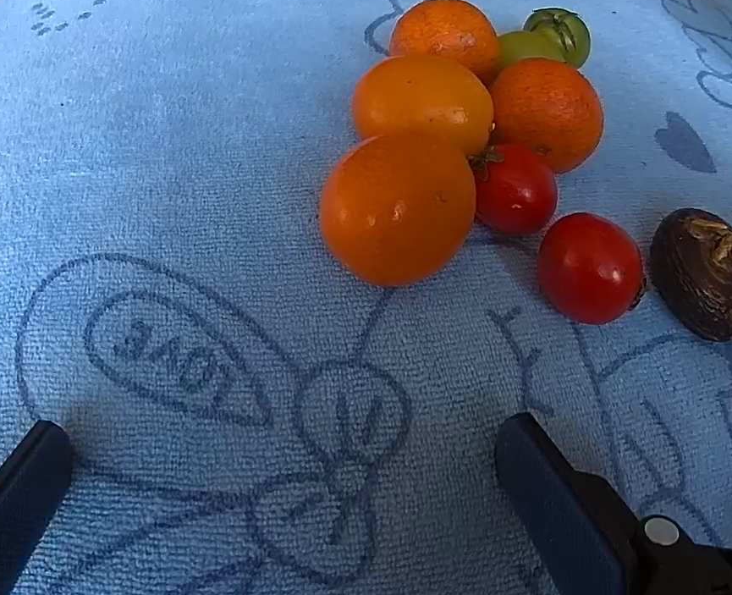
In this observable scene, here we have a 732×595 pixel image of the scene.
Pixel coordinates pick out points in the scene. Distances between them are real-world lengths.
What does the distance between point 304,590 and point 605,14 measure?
0.994 ft

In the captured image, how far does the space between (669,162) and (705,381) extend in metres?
0.092

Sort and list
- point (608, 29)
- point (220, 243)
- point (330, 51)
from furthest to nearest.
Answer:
1. point (608, 29)
2. point (330, 51)
3. point (220, 243)

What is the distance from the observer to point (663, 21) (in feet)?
0.819

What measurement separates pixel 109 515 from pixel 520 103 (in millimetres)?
152

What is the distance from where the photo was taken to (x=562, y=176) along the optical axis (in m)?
0.166

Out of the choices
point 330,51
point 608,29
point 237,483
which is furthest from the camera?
point 608,29

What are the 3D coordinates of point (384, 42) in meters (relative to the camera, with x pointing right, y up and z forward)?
(0.011, 0.107, 0.202)

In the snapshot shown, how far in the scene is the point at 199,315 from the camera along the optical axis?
127 mm

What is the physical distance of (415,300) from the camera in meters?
0.136

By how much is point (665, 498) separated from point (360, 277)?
9.9cm

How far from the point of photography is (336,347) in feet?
0.416

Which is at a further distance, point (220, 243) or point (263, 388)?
point (220, 243)

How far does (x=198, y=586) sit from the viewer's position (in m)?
0.093

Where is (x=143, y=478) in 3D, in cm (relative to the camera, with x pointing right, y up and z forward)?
(-4.8, -4.1, 10.3)

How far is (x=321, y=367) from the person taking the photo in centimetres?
12.4

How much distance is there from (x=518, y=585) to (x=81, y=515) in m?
0.098

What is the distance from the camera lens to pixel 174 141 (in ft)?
0.520

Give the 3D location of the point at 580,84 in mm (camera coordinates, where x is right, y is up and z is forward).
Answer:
(68, 63, 141)

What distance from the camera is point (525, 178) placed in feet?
0.435

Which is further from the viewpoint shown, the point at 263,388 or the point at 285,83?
the point at 285,83

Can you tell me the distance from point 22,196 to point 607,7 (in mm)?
311

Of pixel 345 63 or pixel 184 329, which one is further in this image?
pixel 345 63
